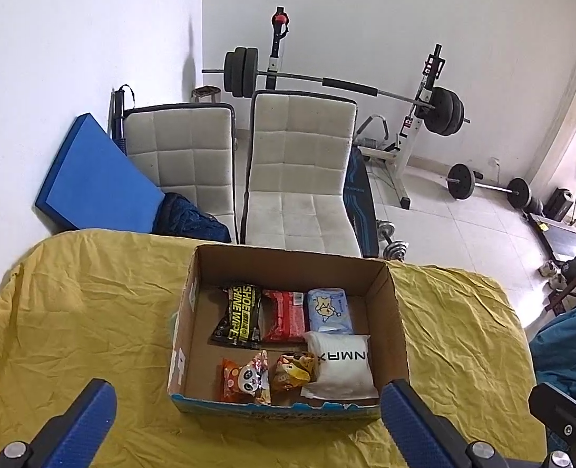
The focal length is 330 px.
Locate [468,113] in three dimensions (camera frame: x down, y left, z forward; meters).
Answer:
(-1.006, -1.446, 2.167)

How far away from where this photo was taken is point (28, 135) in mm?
510

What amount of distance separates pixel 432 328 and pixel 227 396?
0.436 meters

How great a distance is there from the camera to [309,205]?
4.265 ft

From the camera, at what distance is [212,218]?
1.118 meters

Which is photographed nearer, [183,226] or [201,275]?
[201,275]

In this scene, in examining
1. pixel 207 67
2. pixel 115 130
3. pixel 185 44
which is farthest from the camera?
pixel 207 67

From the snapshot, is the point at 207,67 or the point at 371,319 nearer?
the point at 371,319

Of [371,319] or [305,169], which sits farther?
[305,169]

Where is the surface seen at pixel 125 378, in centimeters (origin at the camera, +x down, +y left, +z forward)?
(22.7, 26.0, 43.5)

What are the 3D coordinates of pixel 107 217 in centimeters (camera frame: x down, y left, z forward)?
(-5.8, 48.0, 77.8)

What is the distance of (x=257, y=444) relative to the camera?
0.407m

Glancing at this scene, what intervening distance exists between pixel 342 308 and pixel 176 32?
1.570m

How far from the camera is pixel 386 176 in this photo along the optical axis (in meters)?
2.401

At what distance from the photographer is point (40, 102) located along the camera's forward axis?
0.526 m

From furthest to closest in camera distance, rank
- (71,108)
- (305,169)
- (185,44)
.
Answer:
(185,44) > (305,169) > (71,108)

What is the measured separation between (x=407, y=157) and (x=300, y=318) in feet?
6.605

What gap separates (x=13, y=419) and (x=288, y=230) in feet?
3.339

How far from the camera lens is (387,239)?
5.813 feet

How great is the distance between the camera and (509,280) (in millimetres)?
1853

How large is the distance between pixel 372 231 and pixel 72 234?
1442mm

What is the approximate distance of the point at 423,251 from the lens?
1862 mm

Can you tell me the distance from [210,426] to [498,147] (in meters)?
2.985
